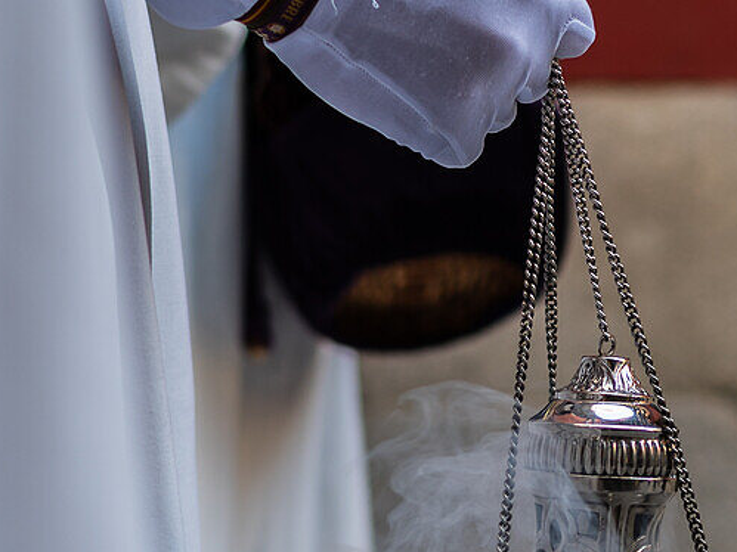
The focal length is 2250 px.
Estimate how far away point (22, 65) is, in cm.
72.5
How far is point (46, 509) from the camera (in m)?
0.722
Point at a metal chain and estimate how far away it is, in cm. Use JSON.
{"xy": [665, 415], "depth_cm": 92.2}
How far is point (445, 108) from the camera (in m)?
0.891
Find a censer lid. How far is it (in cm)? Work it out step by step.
Position in the image: (600, 427)
Endpoints: (529, 425), (662, 428)
Apparent size = √((662 - 529)² + (428 - 425)²) = 133 px
True size ≈ 5.4 cm
Depth = focal length · true size / apparent size = 2250 · 5.4 / 133 = 91.4 cm
